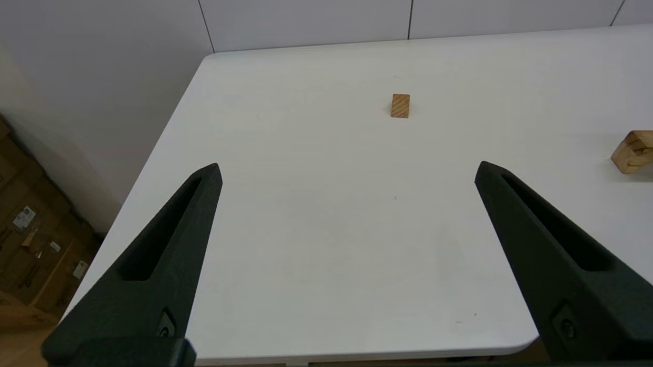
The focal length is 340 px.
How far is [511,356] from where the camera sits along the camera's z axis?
0.894 ft

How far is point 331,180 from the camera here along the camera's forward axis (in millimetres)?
411

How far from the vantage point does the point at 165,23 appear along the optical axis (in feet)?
2.178

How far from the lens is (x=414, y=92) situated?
0.545m

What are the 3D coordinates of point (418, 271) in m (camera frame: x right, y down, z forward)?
(0.087, 0.084, 0.318)

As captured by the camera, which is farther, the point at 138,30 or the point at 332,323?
the point at 138,30

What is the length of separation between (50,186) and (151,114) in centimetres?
48.9

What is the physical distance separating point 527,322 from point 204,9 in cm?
70.2

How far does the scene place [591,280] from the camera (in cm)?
7.2

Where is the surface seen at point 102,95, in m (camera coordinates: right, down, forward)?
(-0.520, -0.205, 0.784)

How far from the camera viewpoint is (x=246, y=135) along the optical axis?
1.600 feet

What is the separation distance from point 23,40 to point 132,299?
0.910 m

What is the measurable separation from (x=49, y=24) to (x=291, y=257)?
721 mm

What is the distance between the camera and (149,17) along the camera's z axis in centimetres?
65.4

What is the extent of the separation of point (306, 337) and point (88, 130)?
0.873m

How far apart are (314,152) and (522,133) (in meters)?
0.283

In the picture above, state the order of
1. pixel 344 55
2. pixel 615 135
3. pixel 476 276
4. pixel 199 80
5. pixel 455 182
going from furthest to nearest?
pixel 344 55 → pixel 199 80 → pixel 615 135 → pixel 455 182 → pixel 476 276

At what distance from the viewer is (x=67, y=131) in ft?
2.851

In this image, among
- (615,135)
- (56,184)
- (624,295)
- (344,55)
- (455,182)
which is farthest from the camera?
(56,184)

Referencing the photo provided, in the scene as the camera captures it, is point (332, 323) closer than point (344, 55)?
Yes

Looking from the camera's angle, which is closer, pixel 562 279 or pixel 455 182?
pixel 562 279

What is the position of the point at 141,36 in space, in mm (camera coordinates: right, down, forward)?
(-371, -296, 682)

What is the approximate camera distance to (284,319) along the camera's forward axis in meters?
0.292
